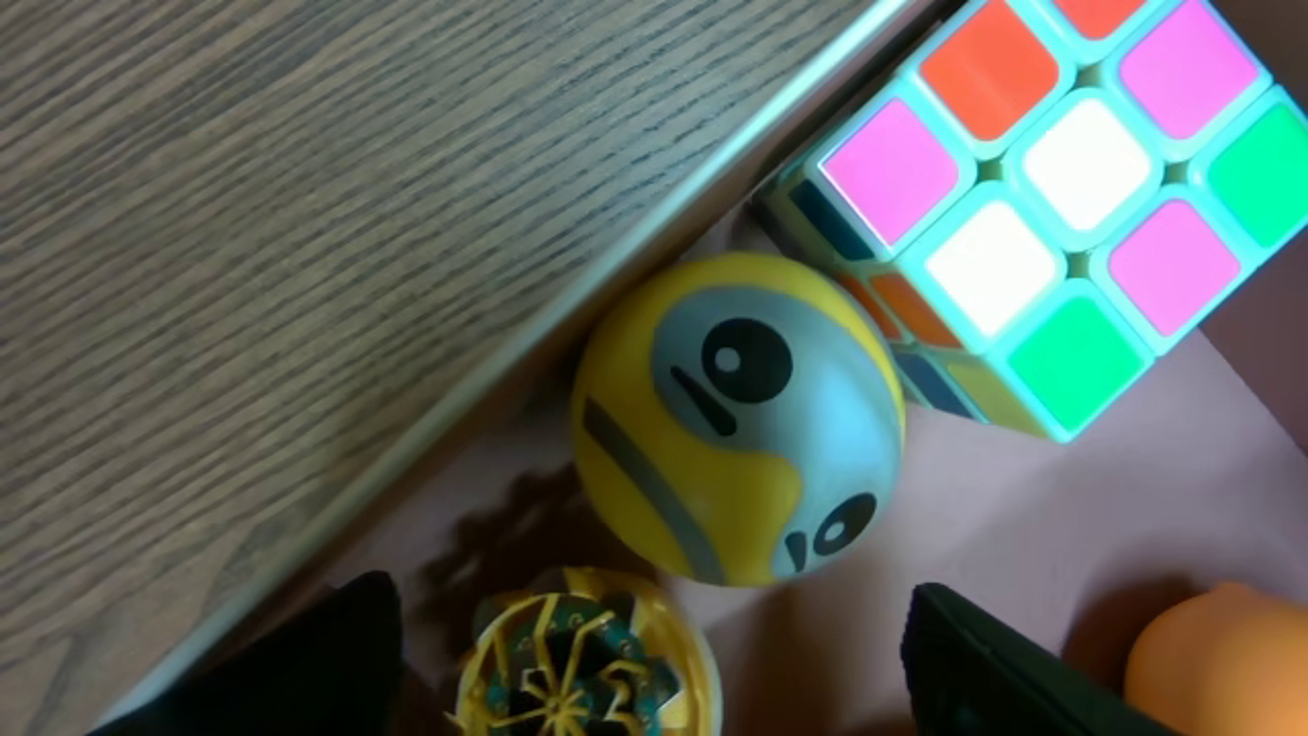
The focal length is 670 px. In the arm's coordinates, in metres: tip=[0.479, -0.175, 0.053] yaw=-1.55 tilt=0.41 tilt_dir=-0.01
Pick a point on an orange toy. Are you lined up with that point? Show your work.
Orange toy: at (1219, 653)
Going straight down, the gripper lands at: (650, 505)
Error right in the image ≈ 0.115 m
Error up in the image ≈ -0.025 m
Image right, in the arm's axes = (cos(yaw), sin(yaw)) = (cos(-1.55), sin(-1.55)) = (0.021, -1.000)
Image up, in the arm's axes = (-sin(yaw), cos(yaw)) = (1.000, 0.021)
Move = error right × image right + error up × image up = 0.115 × (0.021, -1.000) + (-0.025) × (1.000, 0.021) = (-0.023, -0.116) m
Goal = tip + move = (0.479, -0.175) + (-0.023, -0.116) = (0.456, -0.291) m
Length of the move = √((-0.023)² + (-0.116)²) = 0.118 m
Lined up (within 0.02 m)? 0.118 ≥ 0.02, so no
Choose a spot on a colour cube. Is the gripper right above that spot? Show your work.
Colour cube: at (1051, 195)
Going straight down, the gripper lands at: (650, 505)
Error right in the image ≈ 0.056 m
Error up in the image ≈ 0.059 m
Image right, in the arm's axes = (cos(yaw), sin(yaw)) = (cos(-1.55), sin(-1.55)) = (0.021, -1.000)
Image up, in the arm's axes = (-sin(yaw), cos(yaw)) = (1.000, 0.021)
Move = error right × image right + error up × image up = 0.056 × (0.021, -1.000) + 0.059 × (1.000, 0.021) = (0.060, -0.055) m
Goal = tip + move = (0.479, -0.175) + (0.060, -0.055) = (0.539, -0.230) m
Length of the move = √(0.060² + (-0.055)²) = 0.081 m
Lined up (within 0.02 m)? 0.081 ≥ 0.02, so no
